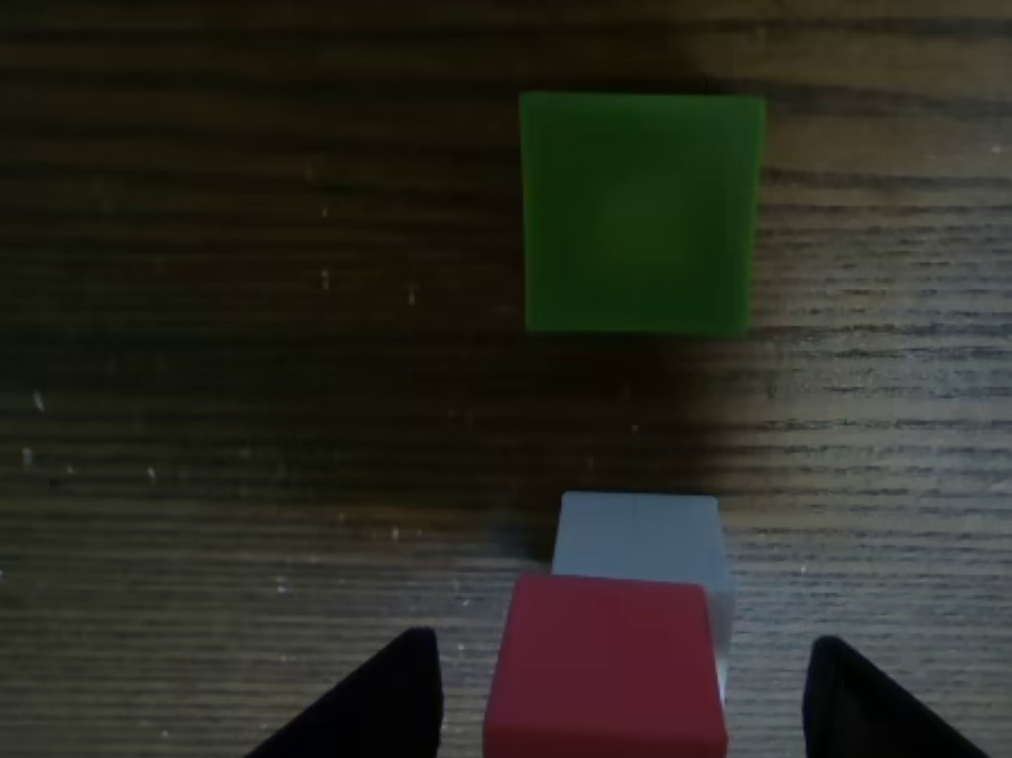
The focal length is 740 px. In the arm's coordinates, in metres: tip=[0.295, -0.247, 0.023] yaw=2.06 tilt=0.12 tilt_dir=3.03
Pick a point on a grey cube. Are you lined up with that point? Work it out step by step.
Grey cube: at (646, 544)
Where the gripper would land: (614, 680)
Error right in the image ≈ 0.004 m
Error up in the image ≈ 0.009 m
Image right, in the arm's axes = (cos(yaw), sin(yaw)) = (cos(2.06), sin(2.06)) = (-0.470, 0.883)
Image up, in the arm's axes = (-sin(yaw), cos(yaw)) = (-0.883, -0.470)
Move = error right * image right + error up * image up = 0.004 * (-0.470, 0.883) + 0.009 * (-0.883, -0.470) = (-0.010, -0.001) m
Goal = tip + move = (0.295, -0.247) + (-0.010, -0.001) = (0.285, -0.248) m
Distance to move = sqrt((-0.010)^2 + (-0.001)^2) = 0.010 m
Lined up (within 0.02 m)? 0.010 < 0.02, so yes
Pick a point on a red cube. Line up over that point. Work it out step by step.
Red cube: at (601, 693)
Where the gripper would land: (614, 680)
Error right in the image ≈ -0.002 m
Error up in the image ≈ 0.011 m
Image right, in the arm's axes = (cos(yaw), sin(yaw)) = (cos(2.06), sin(2.06)) = (-0.470, 0.883)
Image up, in the arm's axes = (-sin(yaw), cos(yaw)) = (-0.883, -0.470)
Move = error right * image right + error up * image up = -0.002 * (-0.470, 0.883) + 0.011 * (-0.883, -0.470) = (-0.009, -0.007) m
Goal = tip + move = (0.295, -0.247) + (-0.009, -0.007) = (0.286, -0.254) m
Distance to move = sqrt((-0.009)^2 + (-0.007)^2) = 0.011 m
Already lined up (within 0.02 m)? 0.011 < 0.02, so yes
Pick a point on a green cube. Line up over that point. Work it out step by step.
Green cube: at (641, 209)
Where the gripper would land: (614, 680)
Error right in the image ≈ 0.003 m
Error up in the image ≈ 0.059 m
Image right, in the arm's axes = (cos(yaw), sin(yaw)) = (cos(2.06), sin(2.06)) = (-0.470, 0.883)
Image up, in the arm's axes = (-sin(yaw), cos(yaw)) = (-0.883, -0.470)
Move = error right * image right + error up * image up = 0.003 * (-0.470, 0.883) + 0.059 * (-0.883, -0.470) = (-0.054, -0.025) m
Goal = tip + move = (0.295, -0.247) + (-0.054, -0.025) = (0.241, -0.272) m
Distance to move = sqrt((-0.054)^2 + (-0.025)^2) = 0.060 m
Already lined up (within 0.02 m)? 0.060 >= 0.02, so no
